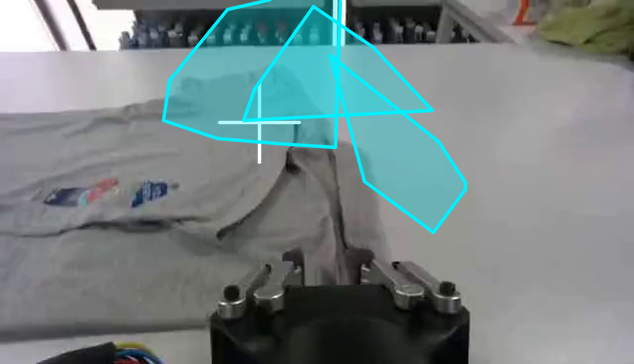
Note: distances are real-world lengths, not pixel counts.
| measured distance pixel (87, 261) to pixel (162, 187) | 0.097 m |
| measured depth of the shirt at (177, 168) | 0.370 m |
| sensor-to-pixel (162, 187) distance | 0.345 m |
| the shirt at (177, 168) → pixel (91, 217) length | 0.096 m |
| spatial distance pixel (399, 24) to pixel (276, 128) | 1.195 m |
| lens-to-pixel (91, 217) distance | 0.310 m |
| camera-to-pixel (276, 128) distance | 0.425 m |
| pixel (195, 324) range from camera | 0.245 m |
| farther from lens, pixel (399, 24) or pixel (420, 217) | Pixel (399, 24) |
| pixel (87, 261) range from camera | 0.281 m |
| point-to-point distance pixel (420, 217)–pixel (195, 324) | 0.216 m |
